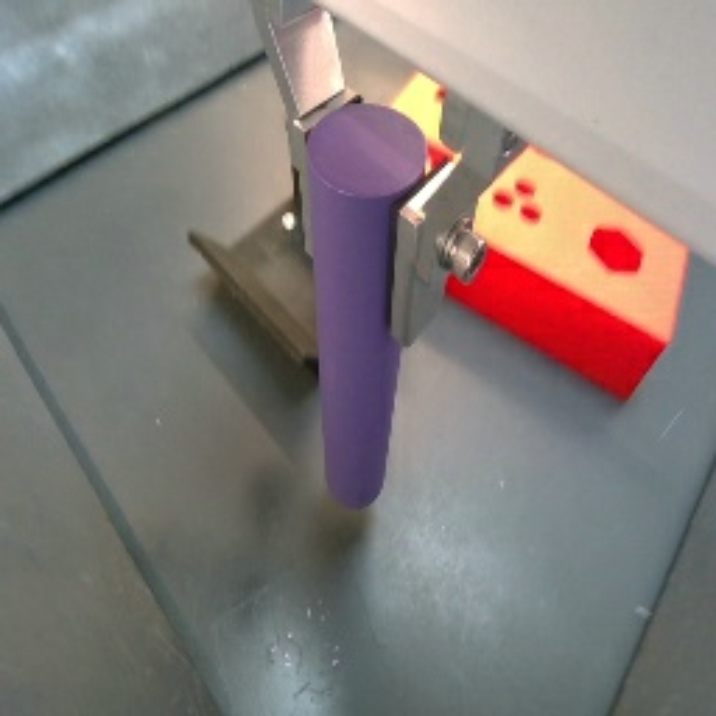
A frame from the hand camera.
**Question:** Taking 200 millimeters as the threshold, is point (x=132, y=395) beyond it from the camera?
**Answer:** yes

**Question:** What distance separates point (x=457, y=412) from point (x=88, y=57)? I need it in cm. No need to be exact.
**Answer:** 41 centimeters

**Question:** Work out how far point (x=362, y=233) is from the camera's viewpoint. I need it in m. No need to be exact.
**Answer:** 0.12 meters

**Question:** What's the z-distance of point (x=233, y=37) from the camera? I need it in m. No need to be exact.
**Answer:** 0.47 meters

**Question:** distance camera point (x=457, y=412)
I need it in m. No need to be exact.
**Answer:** 0.29 meters

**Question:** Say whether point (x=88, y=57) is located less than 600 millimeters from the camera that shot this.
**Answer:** yes

